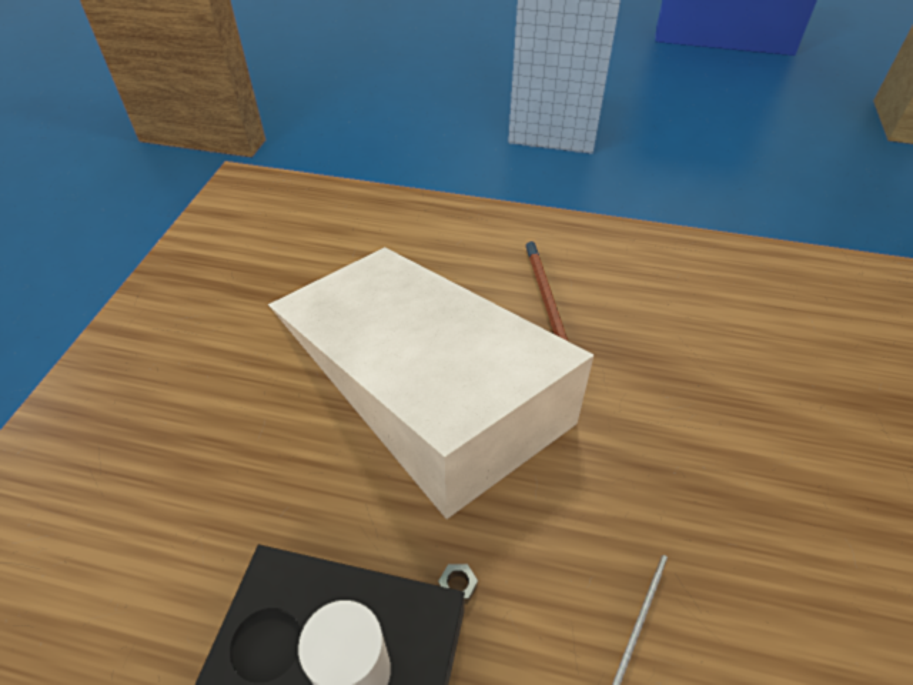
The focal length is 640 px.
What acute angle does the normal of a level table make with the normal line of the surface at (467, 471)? 90 degrees.
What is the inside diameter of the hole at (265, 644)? 3.0 cm.
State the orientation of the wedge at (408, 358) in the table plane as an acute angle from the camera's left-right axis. 52 degrees.
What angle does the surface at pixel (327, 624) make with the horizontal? 0 degrees.
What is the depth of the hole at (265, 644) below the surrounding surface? 0.5 cm.
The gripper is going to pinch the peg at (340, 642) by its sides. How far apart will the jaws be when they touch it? 3.0 cm.
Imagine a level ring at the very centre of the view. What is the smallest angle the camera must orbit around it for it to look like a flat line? 49 degrees.
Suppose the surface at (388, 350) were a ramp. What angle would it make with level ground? 17 degrees.
